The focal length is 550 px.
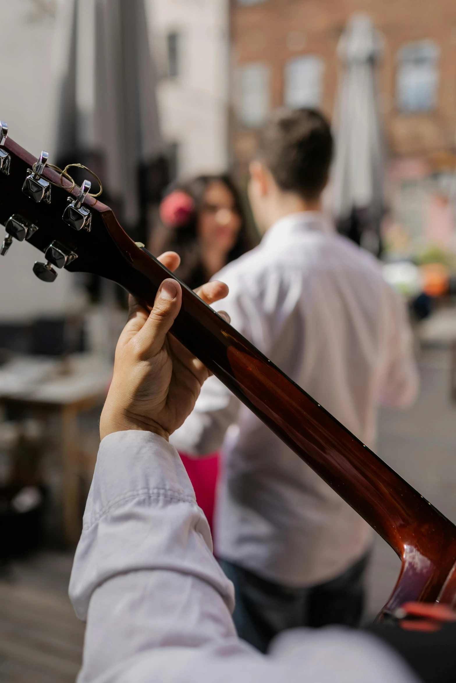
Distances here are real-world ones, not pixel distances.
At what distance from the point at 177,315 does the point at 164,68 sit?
9.30 m

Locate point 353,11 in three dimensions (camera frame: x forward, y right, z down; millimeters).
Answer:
(10797, 2475, -6541)

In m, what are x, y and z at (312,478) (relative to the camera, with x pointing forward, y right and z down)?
(1.23, 0.19, 0.31)

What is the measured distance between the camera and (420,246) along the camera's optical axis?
10375mm

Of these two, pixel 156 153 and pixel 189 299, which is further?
pixel 156 153

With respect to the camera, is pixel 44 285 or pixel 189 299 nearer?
pixel 189 299

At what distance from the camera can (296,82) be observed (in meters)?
11.6

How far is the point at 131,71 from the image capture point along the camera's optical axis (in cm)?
221

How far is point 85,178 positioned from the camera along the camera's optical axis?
2.27m

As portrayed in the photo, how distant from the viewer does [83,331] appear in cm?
407

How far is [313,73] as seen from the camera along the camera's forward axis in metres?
11.5

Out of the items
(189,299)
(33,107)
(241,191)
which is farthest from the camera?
(33,107)

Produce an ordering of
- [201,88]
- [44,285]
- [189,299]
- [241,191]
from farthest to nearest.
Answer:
[201,88]
[44,285]
[241,191]
[189,299]

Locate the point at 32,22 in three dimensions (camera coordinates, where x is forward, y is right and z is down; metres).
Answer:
(3.37, -1.21, -1.97)

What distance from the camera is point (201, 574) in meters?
0.44

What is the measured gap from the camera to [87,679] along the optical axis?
394mm

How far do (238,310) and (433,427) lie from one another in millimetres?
3075

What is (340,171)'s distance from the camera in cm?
459

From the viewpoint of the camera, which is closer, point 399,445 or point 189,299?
point 189,299

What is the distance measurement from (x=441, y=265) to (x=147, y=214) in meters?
7.34

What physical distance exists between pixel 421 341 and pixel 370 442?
16.5 ft

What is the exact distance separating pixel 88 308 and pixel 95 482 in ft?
12.6

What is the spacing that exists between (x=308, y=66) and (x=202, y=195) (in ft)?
35.2
